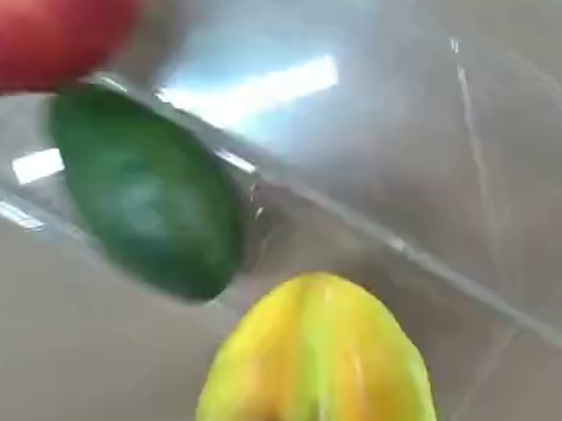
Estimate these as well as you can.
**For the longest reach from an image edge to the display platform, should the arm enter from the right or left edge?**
left

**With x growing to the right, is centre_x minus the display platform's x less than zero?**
yes

